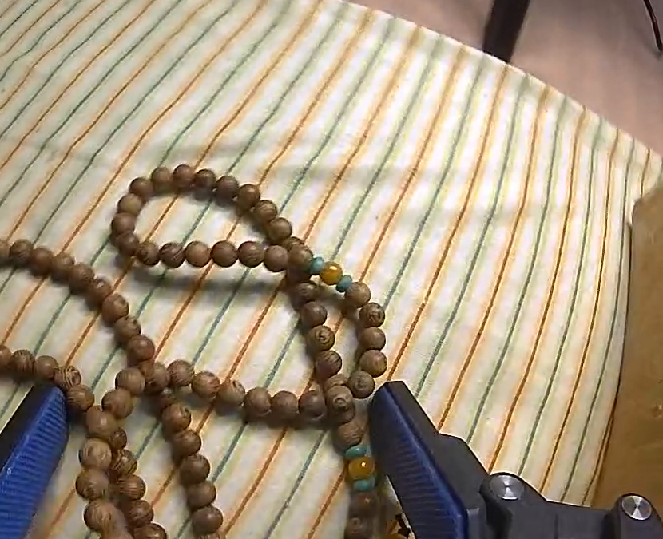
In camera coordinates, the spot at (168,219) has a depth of 13 centimeters.
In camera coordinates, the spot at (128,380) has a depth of 11 centimeters.
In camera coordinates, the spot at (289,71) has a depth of 15 centimeters.
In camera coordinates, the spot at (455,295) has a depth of 14 centimeters.
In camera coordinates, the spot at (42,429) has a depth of 9 centimeters.
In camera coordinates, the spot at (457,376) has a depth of 13 centimeters.
